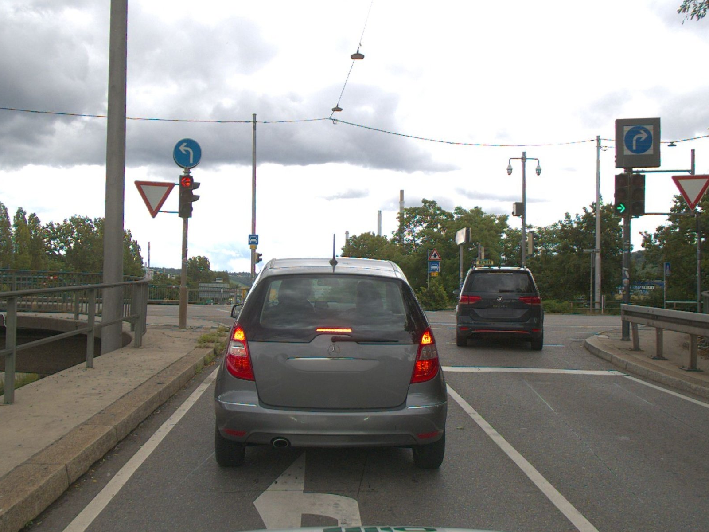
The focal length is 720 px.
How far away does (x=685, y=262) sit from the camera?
4432 centimetres

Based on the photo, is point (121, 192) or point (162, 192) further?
point (162, 192)

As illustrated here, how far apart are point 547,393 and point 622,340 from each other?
278 inches

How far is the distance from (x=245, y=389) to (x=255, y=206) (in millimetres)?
41759

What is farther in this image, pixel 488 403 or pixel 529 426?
pixel 488 403

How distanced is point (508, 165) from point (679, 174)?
45.8 feet

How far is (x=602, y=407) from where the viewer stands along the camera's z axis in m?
8.18

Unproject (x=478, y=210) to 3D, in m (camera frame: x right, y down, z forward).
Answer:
(10.65, -4.50, 61.51)

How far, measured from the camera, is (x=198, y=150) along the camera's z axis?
15229mm

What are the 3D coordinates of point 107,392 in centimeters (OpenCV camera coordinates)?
(-254, 123, 731)

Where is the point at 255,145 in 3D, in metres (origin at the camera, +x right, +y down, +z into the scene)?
(-6.42, -7.45, 46.34)

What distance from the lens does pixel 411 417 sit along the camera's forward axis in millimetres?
5029

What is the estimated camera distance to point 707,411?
8129 millimetres

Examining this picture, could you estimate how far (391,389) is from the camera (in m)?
5.06

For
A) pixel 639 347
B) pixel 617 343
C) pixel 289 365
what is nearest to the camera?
pixel 289 365

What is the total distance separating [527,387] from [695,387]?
2.18 metres

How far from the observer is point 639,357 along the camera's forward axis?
12096mm

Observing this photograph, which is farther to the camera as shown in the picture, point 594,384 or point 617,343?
point 617,343

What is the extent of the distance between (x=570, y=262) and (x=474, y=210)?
531 inches

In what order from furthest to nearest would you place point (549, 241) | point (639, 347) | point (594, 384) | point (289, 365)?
point (549, 241) > point (639, 347) > point (594, 384) > point (289, 365)

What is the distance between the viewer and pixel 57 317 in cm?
1632

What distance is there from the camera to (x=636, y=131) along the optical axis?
15.5m

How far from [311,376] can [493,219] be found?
53.6 metres
